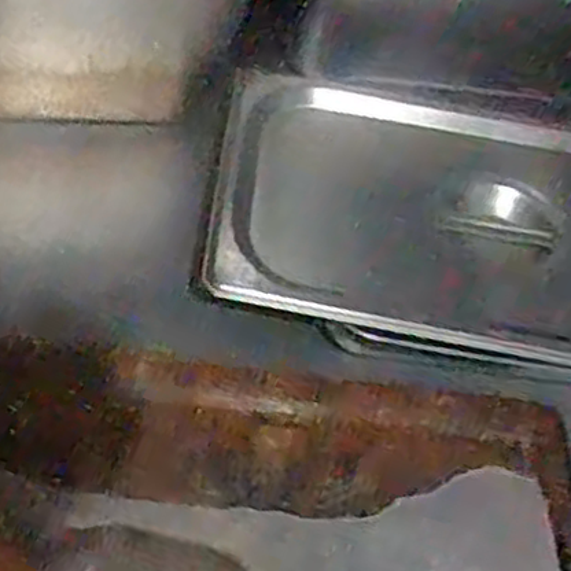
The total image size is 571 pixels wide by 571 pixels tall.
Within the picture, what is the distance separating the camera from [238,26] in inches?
21.59

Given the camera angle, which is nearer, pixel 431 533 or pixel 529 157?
pixel 431 533

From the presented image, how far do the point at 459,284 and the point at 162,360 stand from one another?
0.197 metres

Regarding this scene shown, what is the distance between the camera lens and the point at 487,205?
54.0 centimetres

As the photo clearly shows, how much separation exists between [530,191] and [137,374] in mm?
261

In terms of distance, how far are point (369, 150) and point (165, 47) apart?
13.8 centimetres

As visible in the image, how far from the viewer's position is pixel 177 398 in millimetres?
423

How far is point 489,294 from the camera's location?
54.3 cm

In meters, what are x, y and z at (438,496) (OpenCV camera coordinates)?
(0.066, 0.093, 0.421)

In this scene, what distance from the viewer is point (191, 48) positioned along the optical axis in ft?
1.802

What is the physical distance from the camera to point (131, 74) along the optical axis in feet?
1.757

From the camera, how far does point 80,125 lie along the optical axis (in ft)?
1.840

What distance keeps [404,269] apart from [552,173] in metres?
0.102

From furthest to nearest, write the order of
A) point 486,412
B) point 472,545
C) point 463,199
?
point 463,199
point 486,412
point 472,545

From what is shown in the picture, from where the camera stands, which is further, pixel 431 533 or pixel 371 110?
pixel 371 110

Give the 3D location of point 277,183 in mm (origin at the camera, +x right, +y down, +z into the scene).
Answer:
(-5, -60, 532)

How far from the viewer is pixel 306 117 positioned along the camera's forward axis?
545 millimetres

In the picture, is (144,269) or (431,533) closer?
(431,533)

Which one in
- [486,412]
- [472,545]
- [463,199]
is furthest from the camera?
[463,199]

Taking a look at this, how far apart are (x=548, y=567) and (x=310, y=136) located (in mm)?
266

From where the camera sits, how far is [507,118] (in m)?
0.574

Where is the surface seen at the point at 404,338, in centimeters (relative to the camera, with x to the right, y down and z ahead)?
(5.8, 2.6, 47.1)

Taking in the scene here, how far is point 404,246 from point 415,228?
0.040ft
